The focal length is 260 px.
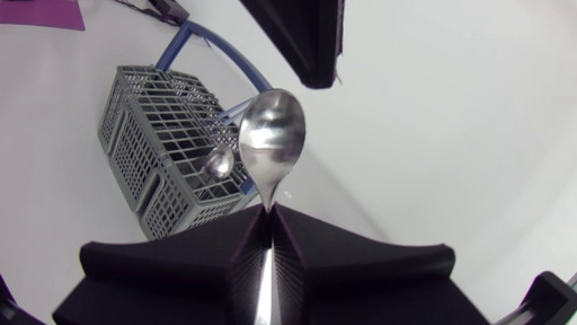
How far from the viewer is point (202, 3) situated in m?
0.95

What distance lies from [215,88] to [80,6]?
0.54 meters

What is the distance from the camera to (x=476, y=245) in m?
0.62

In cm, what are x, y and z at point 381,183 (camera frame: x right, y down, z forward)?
(28.2, 6.6, 74.3)

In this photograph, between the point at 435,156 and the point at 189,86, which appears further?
the point at 435,156

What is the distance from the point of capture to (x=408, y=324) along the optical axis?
1.39 inches

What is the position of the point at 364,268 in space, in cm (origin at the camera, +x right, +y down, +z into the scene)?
(1.4, 2.0, 4.3)

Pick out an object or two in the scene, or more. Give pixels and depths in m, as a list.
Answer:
- spoon (273, 145): 0.095 m

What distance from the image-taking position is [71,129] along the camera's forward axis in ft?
0.89

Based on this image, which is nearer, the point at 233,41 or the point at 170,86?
the point at 170,86

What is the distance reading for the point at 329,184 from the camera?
29.41 inches

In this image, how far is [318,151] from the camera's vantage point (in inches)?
32.23

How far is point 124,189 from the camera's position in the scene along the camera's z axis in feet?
0.91

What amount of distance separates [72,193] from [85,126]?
0.410ft

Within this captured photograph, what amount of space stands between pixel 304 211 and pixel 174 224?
1.170 ft

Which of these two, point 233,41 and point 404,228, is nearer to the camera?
point 404,228

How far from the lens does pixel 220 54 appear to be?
3.147 feet
